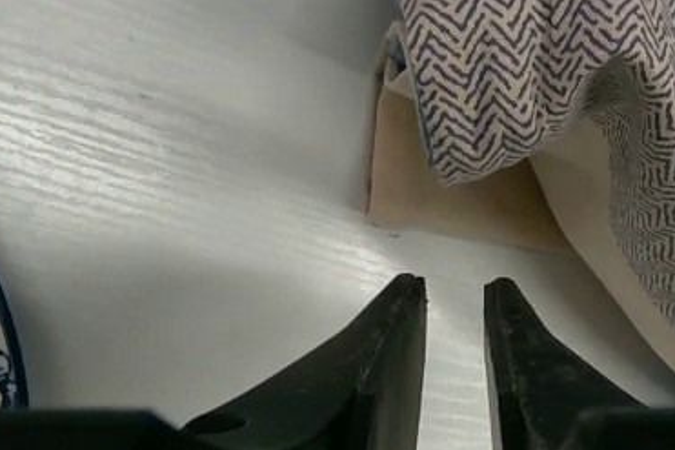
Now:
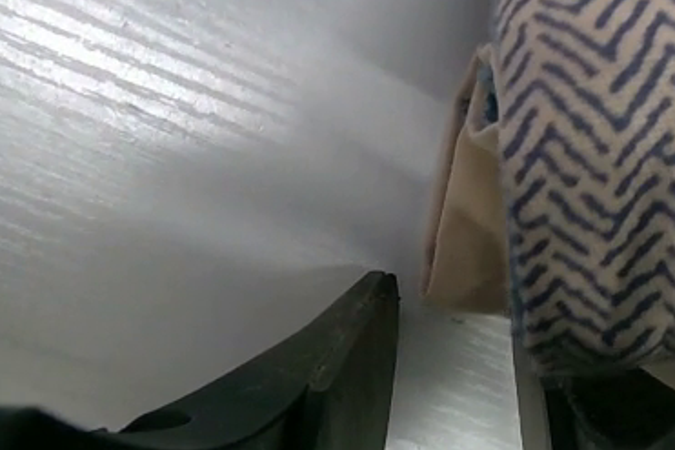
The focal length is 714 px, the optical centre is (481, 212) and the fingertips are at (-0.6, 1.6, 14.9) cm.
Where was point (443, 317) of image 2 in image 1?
[381, 234]
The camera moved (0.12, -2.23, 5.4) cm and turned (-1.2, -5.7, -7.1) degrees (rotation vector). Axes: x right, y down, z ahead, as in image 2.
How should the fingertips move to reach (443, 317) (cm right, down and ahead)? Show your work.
Same point in image 1: (381, 234)
Lens distortion: small
Corrected for the turn = (381, 234) rotated by (1.2, 5.7, 7.1) degrees = (451, 211)
Parallax in y = 211 − 317 = -106 px
Pixels from centre = 211 − 212 = -1 px
Depth = (focal length × move down − pixels from centre × move ahead) / parallax = (714 × (-2.23) − (-1) × 5.4) / (-106) = (-1592.22 − (-5.4)) / (-106) = -1586.82 / (-106) = 15.0 cm
Right of the camera = (x − centre x) × depth / focal length = (443 − 481) × 15.0 / 714 = -0.8 cm
Down from the camera = (y − centre y) × depth / focal length = (317 − 212) × 15.0 / 714 = 2.2 cm
Offset = (right, down, depth) − fingertips = (-0.8, 2.2, 15.0) − (-0.6, 1.6, 14.9) = (-0.2, 0.6, 0.1) cm
Is that point where the fingertips would close? yes
